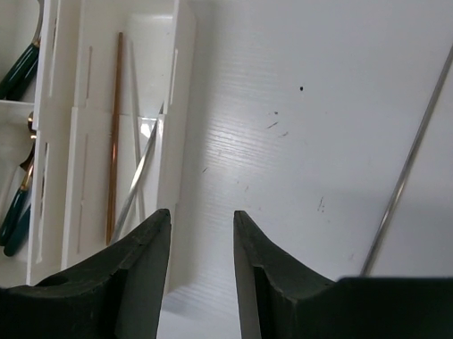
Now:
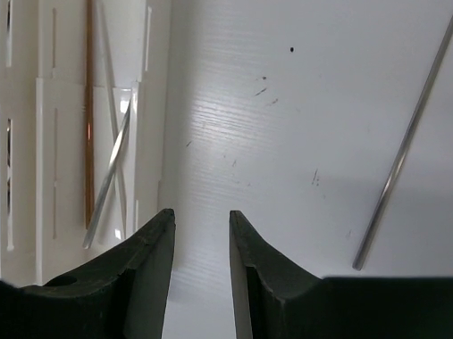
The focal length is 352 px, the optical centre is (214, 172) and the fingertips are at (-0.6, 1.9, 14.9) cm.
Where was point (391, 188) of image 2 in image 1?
[391, 215]
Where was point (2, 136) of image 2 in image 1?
[40, 158]
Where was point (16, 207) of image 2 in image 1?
[47, 223]
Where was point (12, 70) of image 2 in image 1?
[52, 99]
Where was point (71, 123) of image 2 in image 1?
[99, 147]
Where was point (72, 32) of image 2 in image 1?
[105, 67]
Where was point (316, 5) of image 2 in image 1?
[324, 50]
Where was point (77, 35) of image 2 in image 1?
[108, 69]
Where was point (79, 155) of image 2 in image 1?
[104, 177]
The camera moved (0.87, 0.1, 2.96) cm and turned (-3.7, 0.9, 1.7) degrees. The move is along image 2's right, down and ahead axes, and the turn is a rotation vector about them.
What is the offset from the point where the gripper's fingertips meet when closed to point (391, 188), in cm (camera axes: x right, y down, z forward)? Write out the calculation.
In image 1: (391, 215)
Lens distortion: small
With the camera's turn undone = (391, 215) rotated by (3.7, -0.9, -1.7) degrees = (384, 187)
Shift in x = 384 − 391 = -7 px, too small to triangulate
Estimated depth ≈ 28.0 cm
Right of the camera = (x − centre x) × depth ÷ focal length = (391 − 214) × 28.0 ÷ 352 = 14.1 cm
Down from the camera = (y − centre y) × depth ÷ focal length = (188 − 172) × 28.0 ÷ 352 = 1.3 cm
From the fingertips = (right, down, depth) − fingertips = (14.1, 1.3, 28.0) − (-0.6, 1.9, 14.9) = (14.7, -0.6, 13.1) cm
Between the fingers? no
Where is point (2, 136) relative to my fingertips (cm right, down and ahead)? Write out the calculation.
In image 1: (40, 158)
Lens distortion: small
With the camera's turn undone = (40, 158) rotated by (3.7, -0.9, -1.7) degrees = (32, 140)
Shift in x = 32 − 2 = 30 px
Pixels from centre = 32 − 214 = -182 px
Depth = (focal length × move right − pixels from centre × move ahead) ÷ shift = (352 × 0.87 − (-182) × 2.96) ÷ 30 = (306.24 − (-538.72)) ÷ 30 = 844.96 ÷ 30 = 28.2 cm
Right of the camera ≈ -17.2 cm
Down from the camera ≈ -2.9 cm
From the fingertips = (right, down, depth) − fingertips = (-17.2, -2.9, 28.2) − (-0.6, 1.9, 14.9) = (-16.6, -4.8, 13.3) cm
Between the fingers? no
